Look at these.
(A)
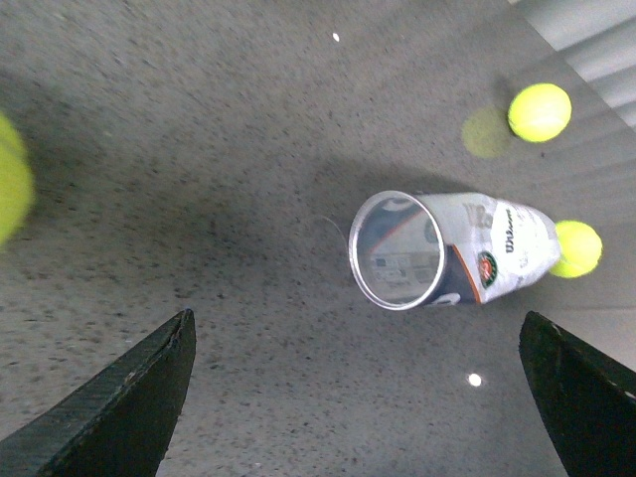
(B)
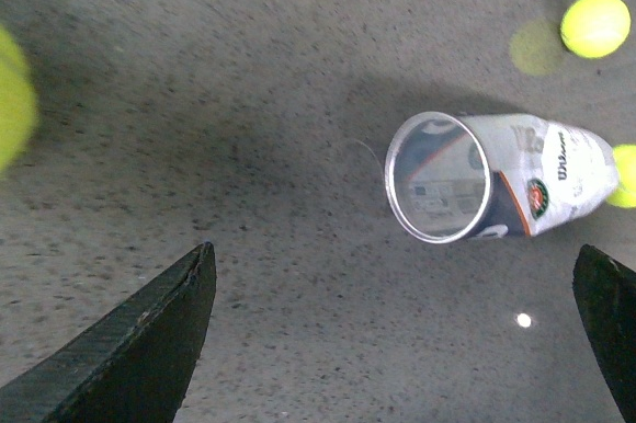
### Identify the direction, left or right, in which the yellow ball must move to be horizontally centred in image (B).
right

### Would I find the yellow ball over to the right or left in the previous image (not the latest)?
left

